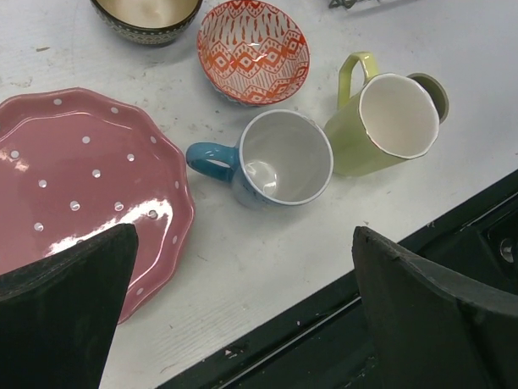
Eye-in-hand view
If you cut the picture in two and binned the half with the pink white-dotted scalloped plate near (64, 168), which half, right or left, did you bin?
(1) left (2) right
1
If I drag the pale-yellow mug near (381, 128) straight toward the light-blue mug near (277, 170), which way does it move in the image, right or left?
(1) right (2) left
2
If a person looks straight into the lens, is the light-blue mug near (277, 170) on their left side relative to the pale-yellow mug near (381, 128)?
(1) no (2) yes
1
